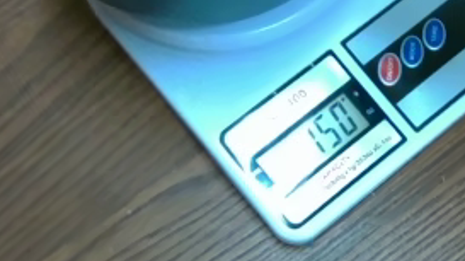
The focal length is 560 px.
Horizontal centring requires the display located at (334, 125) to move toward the left.
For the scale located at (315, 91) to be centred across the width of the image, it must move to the left.
